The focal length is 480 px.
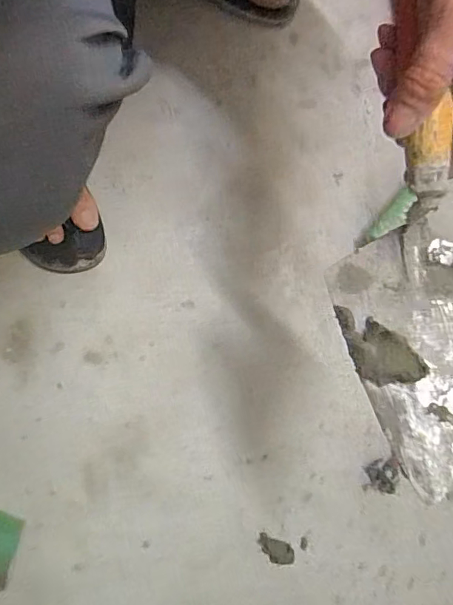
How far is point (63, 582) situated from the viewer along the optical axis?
49.6cm

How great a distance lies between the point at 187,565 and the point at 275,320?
0.269 metres

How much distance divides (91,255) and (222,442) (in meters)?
0.251

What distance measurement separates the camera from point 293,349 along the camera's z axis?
0.562m

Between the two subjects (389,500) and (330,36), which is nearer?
(389,500)

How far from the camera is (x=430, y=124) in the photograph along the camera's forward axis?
0.281 meters

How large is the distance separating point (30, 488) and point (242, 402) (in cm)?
24.2

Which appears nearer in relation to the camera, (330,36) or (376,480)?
(376,480)

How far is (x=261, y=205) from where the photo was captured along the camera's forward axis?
58.0 cm

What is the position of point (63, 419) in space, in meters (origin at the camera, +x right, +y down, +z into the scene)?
(-0.177, 0.124, 0.518)

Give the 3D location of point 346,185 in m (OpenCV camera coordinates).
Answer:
(0.143, -0.144, 0.599)

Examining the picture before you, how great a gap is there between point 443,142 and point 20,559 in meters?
0.531

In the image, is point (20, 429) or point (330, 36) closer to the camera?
point (20, 429)

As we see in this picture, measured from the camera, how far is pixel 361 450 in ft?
1.806

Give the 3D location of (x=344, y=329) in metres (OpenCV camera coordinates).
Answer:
(0.075, 0.016, 0.327)

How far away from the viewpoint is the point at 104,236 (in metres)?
0.545

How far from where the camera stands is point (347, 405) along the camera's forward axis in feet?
1.823

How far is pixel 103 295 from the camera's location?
1.786ft

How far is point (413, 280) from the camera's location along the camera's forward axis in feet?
1.089

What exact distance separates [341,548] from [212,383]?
21.1 cm

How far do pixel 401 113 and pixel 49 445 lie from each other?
1.486ft
